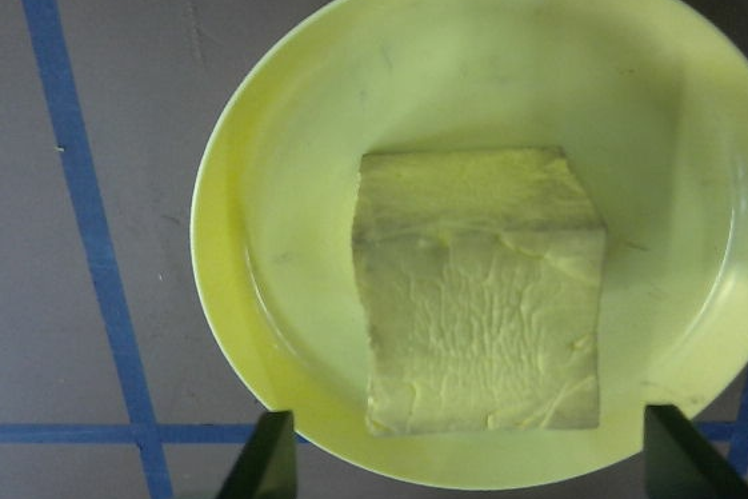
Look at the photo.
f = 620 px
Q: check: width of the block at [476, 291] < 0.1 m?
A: Yes.
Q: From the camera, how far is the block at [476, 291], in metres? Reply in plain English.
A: I'd estimate 0.147 m.
